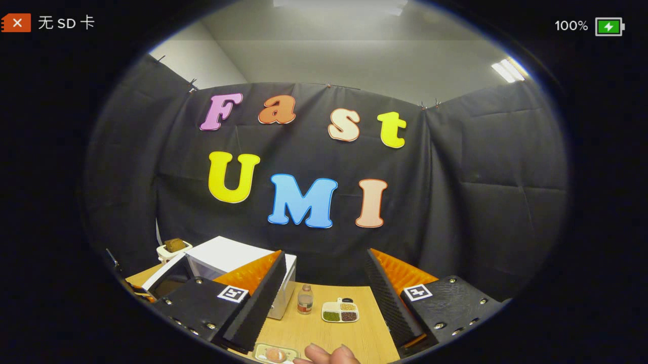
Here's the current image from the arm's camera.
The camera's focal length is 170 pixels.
<question>Estimate depth: the small bottle at (304,299).</question>
<answer>Approximately 442 millimetres</answer>
<question>Checking: how far is the microwave at (238,258) from my camera right now?</question>
<answer>Approximately 495 millimetres</answer>
<question>At what distance from the camera does the surface at (402,184) appear?</question>
<answer>Approximately 824 millimetres</answer>
